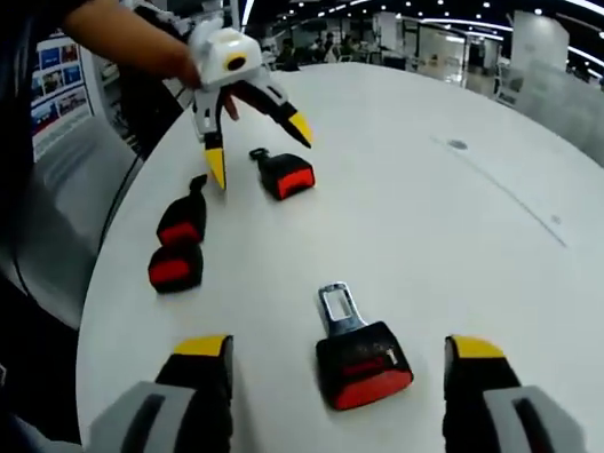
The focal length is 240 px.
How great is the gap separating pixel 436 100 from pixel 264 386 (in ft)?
2.56

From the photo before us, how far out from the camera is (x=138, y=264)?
0.24 meters

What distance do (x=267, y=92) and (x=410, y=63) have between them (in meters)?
6.08

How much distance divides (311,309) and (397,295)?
6.7cm

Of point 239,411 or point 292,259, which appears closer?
point 239,411

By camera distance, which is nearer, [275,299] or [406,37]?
[275,299]

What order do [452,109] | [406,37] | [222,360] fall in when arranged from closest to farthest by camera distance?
1. [222,360]
2. [452,109]
3. [406,37]

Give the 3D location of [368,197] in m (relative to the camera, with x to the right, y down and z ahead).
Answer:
(0.074, -0.033, 0.261)

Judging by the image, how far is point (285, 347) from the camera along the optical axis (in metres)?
0.15

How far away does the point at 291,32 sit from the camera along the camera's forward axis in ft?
14.80

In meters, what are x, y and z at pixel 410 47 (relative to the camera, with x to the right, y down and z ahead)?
(2.410, -4.324, 4.161)

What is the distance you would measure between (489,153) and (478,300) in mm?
315

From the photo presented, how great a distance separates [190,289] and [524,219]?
37.7cm

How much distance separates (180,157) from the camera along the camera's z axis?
0.45 meters

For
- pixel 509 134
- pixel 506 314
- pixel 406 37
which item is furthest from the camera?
pixel 406 37

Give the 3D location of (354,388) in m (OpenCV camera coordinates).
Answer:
(0.025, 0.085, 0.104)

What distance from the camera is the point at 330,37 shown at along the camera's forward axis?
4460 mm

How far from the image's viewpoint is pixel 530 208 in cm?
21.1

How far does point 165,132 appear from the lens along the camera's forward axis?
106.2cm

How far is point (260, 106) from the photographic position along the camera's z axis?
0.927ft

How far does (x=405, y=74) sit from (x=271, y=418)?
1315 millimetres

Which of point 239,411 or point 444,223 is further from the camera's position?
point 444,223

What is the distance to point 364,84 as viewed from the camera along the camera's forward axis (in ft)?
2.47
